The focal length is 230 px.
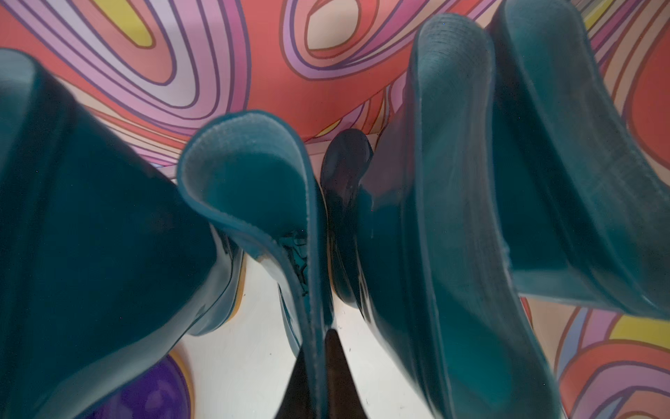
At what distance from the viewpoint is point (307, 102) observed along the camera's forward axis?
0.35 m

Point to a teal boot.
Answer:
(253,203)

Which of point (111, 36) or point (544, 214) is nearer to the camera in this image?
point (544, 214)

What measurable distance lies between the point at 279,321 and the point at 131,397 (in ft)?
0.56

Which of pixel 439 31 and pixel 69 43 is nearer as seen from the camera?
pixel 439 31

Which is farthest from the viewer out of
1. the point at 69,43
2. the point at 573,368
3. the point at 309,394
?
the point at 573,368

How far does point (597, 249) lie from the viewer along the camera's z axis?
10.6 cm

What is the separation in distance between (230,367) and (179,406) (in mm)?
61

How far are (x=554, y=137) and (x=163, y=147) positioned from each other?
450mm

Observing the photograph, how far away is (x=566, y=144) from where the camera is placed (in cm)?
11.4

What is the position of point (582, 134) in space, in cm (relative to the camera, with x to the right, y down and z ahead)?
(12.7, -3.4, 11.5)

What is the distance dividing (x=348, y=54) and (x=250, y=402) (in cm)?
42.8

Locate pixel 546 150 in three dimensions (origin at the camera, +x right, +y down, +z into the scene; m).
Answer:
(0.109, -0.027, 0.114)

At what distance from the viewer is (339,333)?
326 mm

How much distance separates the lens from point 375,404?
306 millimetres

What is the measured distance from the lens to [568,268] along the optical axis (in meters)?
0.12

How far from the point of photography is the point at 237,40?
253mm

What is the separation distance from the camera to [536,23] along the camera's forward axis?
131 mm
